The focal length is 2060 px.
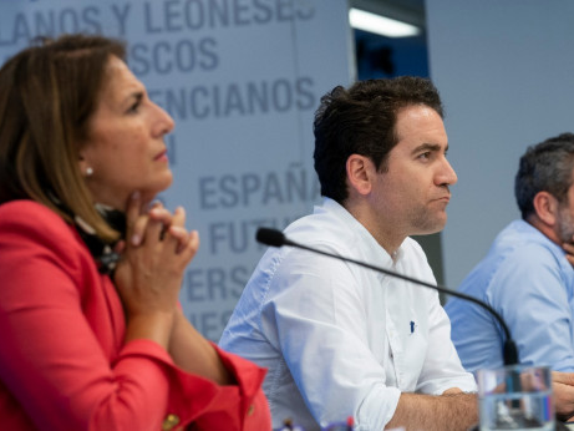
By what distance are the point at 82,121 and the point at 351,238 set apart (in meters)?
1.65

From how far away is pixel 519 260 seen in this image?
5.93 meters

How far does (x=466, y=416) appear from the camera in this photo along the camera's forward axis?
3.93 meters

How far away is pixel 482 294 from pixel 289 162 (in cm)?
225

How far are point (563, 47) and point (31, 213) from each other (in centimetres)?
604

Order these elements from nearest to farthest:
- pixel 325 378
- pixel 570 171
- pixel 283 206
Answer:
pixel 325 378 → pixel 570 171 → pixel 283 206

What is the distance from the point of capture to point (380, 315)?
4.46m

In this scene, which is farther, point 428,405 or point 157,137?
point 428,405

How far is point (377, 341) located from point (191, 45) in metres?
4.00

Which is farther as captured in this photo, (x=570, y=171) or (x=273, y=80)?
(x=273, y=80)

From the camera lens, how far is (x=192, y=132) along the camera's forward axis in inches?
322

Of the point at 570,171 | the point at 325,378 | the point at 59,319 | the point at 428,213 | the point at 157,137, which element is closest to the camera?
the point at 59,319

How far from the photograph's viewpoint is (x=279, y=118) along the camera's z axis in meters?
8.17

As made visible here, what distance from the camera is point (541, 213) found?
6.55 metres

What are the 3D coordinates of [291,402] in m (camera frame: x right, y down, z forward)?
(0.01, 0.39, 4.33)

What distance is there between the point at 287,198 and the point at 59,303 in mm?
5517

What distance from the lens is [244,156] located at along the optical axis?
818cm

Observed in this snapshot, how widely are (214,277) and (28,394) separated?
552 cm

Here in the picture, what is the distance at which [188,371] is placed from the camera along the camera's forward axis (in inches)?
125

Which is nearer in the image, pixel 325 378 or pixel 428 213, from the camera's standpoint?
pixel 325 378

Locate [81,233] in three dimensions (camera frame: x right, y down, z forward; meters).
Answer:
(-0.29, 0.03, 2.93)

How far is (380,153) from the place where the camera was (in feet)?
15.6

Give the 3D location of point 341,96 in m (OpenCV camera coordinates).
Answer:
(0.13, -0.28, 4.89)
